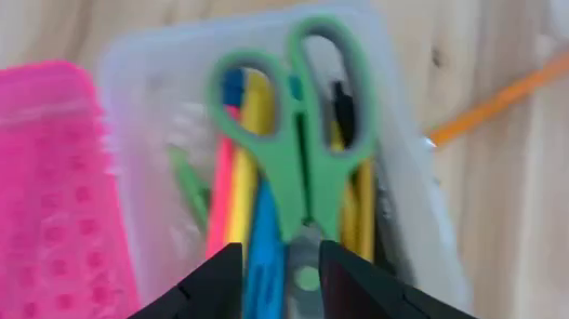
Operator: the depth at the hot pink lid located at [23, 195]? Use a full sentence.
Robot: The hot pink lid located at [23, 195] sits 17.8 cm from the camera.
Operator: Left of the end effector or right of it, where's the hot pink lid located at [23, 195]? Use a full sentence.
Robot: The lateral correction needed for the hot pink lid located at [23, 195] is to the left.
